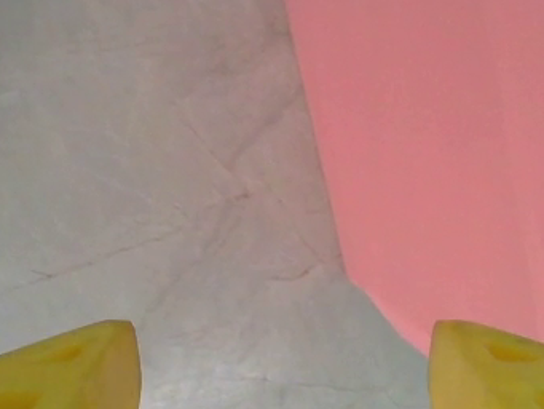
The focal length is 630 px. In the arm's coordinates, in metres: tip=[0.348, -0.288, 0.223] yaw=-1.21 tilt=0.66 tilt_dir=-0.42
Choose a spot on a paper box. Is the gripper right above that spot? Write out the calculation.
Paper box: pixel (449, 85)
Where the gripper would land: (57, 200)
Offset right in the image ≈ 0.099 m
Offset up in the image ≈ 0.045 m
Image right, in the arm's axes = (cos(yaw), sin(yaw)) = (cos(-1.21), sin(-1.21)) = (0.353, -0.936)
Image up, in the arm's axes = (-sin(yaw), cos(yaw)) = (0.936, 0.353)
Move = offset right × image right + offset up × image up = 0.099 × (0.353, -0.936) + 0.045 × (0.936, 0.353) = (0.077, -0.077) m
Target = tip + move = (0.348, -0.288) + (0.077, -0.077) = (0.425, -0.365) m
Length of the move = √(0.077² + (-0.077)²) = 0.109 m
Lined up (within 0.02 m)? 0.109 ≥ 0.02, so no
